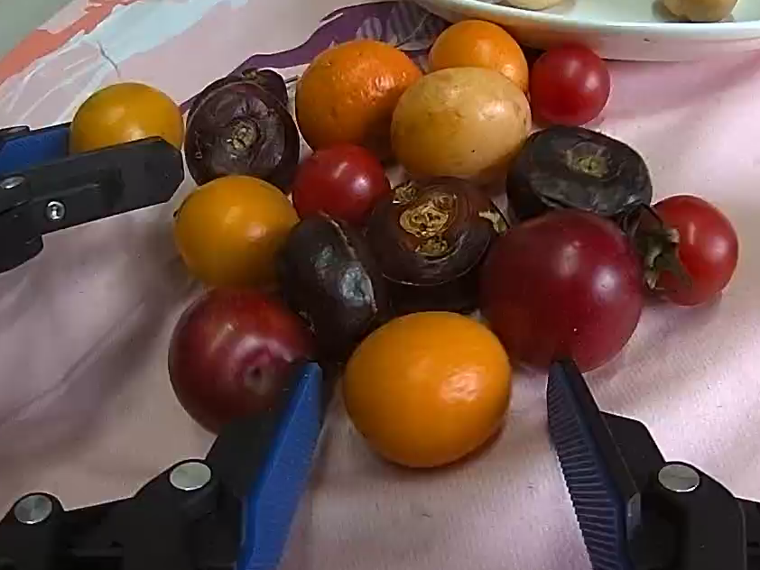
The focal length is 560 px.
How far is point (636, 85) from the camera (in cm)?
20.6
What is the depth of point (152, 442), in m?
0.14
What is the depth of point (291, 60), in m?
0.26
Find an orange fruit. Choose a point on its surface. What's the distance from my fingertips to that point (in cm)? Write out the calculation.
Where the fingertips would meet: pixel (442, 383), depth ≈ 12.9 cm
Orange fruit: pixel (427, 386), depth ≈ 10.8 cm
Ahead = object depth − fingertip depth = 10.8 − 12.9 = -2.1 cm
Right of the fingertips ≈ -0.3 cm
Down from the fingertips ≈ -0.5 cm
Straight-line distance = √(ahead² + right² + down²) = √((-2.1)² + (-0.3)² + (-0.5)²) = 2.2 cm
